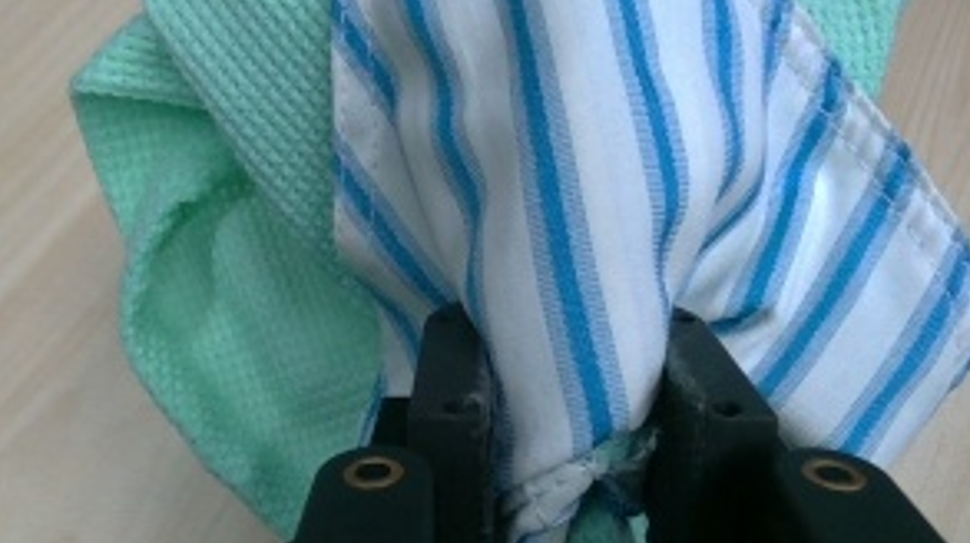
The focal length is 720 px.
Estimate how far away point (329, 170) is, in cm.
11.2
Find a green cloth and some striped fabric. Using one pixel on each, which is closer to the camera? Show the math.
Green cloth: at (200, 91), depth ≈ 11.4 cm
Striped fabric: at (620, 157), depth ≈ 8.4 cm
Depths: 8.4 < 11.4
Closer to the camera: striped fabric
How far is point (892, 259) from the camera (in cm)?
9.9
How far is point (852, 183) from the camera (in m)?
0.10
